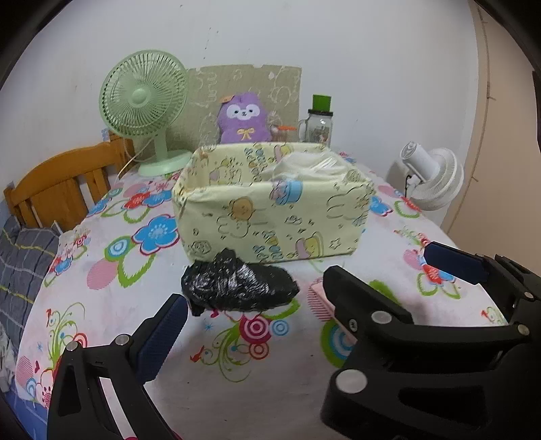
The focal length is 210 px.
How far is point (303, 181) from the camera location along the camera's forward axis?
0.585ft

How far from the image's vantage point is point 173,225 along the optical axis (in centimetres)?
29.1

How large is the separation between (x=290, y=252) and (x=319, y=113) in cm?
44.4

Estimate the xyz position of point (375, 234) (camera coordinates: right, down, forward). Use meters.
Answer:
(0.152, -0.003, 0.284)

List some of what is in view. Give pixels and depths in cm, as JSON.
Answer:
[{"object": "black plastic bag", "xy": [236, 286], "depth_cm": 17.4}]

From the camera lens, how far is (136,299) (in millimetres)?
184

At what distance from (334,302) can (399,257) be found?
0.676 ft

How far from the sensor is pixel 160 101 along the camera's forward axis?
12.85 inches

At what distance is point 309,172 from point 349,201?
49 millimetres

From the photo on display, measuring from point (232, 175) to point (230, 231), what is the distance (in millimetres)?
144

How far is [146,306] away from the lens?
0.590 ft

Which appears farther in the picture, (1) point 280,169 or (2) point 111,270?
(2) point 111,270

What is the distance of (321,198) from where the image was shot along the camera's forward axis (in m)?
0.186

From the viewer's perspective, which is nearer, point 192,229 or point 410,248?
point 192,229

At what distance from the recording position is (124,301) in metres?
0.179

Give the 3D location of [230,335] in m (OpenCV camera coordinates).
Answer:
(-0.037, 0.086, 0.166)

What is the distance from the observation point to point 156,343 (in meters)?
0.071

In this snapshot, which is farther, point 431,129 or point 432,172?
point 431,129
